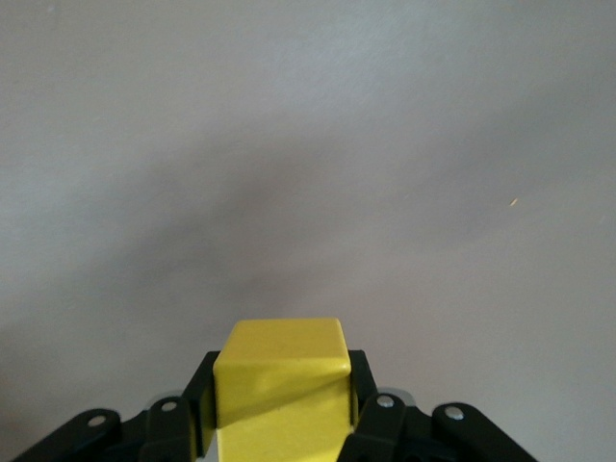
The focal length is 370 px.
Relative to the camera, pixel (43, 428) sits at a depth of 36 cm.
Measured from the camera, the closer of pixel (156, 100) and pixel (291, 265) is pixel (156, 100).
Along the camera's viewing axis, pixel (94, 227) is 30 cm out.
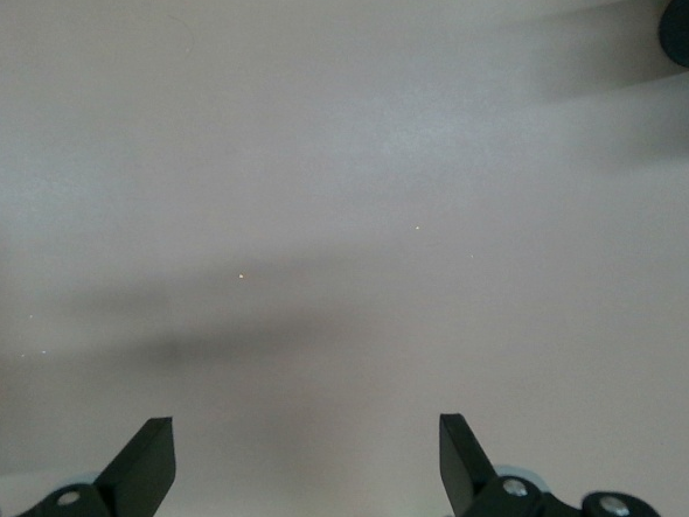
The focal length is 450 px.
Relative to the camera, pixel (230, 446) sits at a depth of 66 cm.
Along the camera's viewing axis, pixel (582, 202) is 59 cm out.
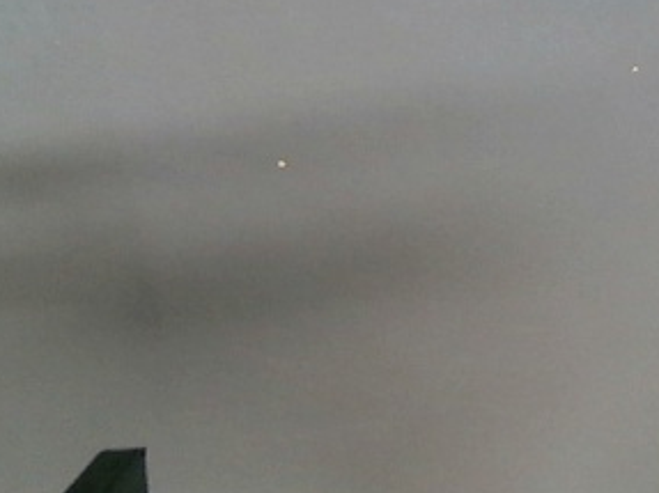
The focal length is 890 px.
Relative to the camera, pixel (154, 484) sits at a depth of 71 cm.
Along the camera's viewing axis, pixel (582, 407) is 63 cm out.
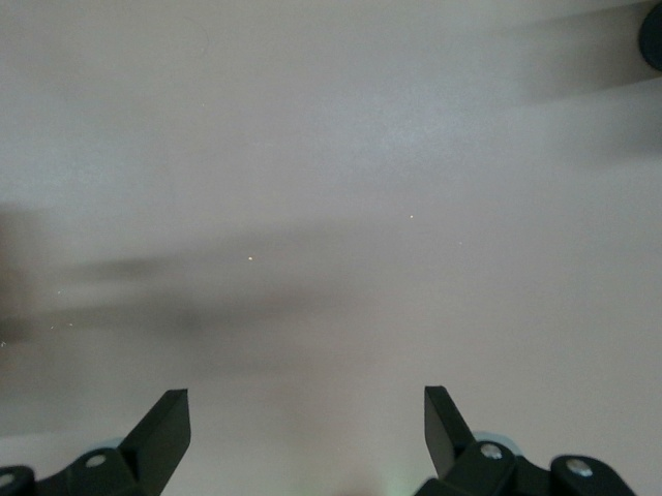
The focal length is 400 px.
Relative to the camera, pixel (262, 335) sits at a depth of 62 cm.
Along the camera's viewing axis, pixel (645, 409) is 62 cm out.
